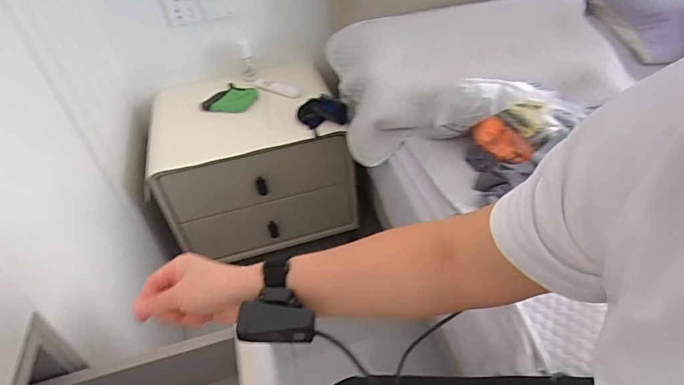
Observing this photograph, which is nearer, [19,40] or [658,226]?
[658,226]

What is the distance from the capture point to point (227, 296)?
0.43 m

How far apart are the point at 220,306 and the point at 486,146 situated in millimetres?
585

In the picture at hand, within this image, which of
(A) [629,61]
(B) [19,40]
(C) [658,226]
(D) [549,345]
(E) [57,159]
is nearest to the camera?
(C) [658,226]

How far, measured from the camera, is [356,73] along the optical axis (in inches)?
39.22

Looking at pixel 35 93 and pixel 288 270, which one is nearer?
pixel 288 270

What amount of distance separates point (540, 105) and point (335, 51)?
546mm

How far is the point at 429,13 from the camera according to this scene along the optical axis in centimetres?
109.7

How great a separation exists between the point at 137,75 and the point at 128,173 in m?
0.30

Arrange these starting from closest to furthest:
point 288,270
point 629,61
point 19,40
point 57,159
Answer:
point 288,270
point 19,40
point 57,159
point 629,61

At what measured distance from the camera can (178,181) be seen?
3.358ft

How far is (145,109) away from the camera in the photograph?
1282 millimetres

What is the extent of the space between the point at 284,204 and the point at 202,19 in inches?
21.80

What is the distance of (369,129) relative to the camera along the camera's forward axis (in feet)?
3.08

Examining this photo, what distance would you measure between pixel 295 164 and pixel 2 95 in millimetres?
579

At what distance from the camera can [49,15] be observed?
1125mm

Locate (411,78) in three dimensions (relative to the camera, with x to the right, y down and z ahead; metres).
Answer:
(0.155, -0.253, 0.966)

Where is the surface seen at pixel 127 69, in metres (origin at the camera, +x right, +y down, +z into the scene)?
(-0.628, -0.360, 1.274)

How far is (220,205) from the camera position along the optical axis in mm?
1096

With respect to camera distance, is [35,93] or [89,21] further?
[89,21]

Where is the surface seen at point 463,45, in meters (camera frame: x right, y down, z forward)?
(0.286, -0.345, 1.021)

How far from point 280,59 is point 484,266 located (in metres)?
1.02

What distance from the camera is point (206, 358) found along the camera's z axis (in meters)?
0.73
